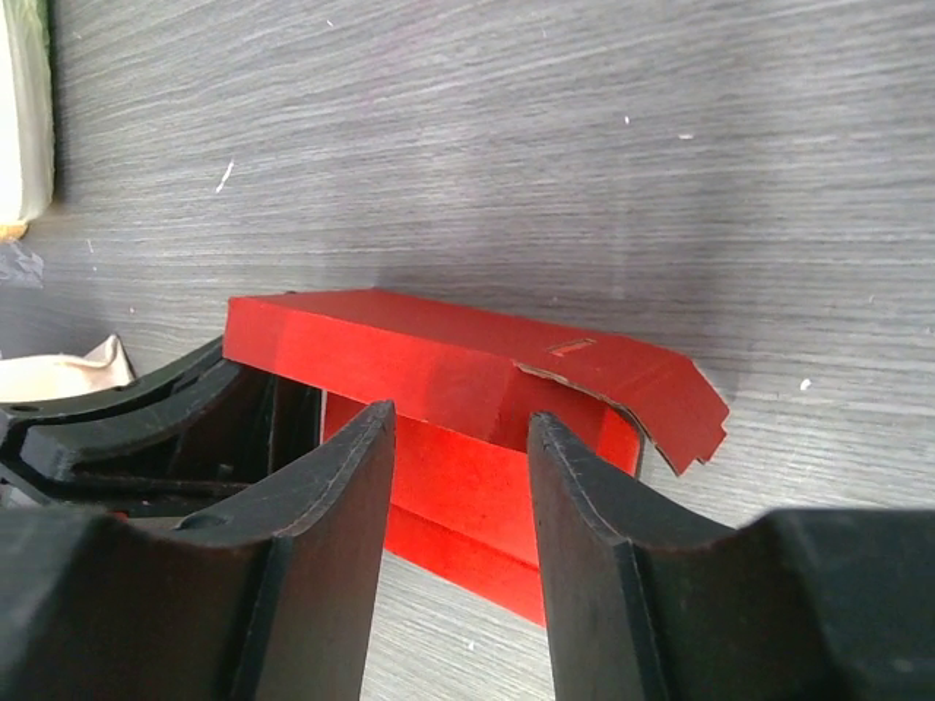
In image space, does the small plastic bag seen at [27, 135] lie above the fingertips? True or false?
True.
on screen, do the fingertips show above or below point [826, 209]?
In the photo, the fingertips are below point [826, 209].
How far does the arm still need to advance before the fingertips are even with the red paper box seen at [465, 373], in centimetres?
1.5 cm or so.
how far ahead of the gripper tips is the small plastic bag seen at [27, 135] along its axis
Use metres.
0.285 m in the pointing direction.
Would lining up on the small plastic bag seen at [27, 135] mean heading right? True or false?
false
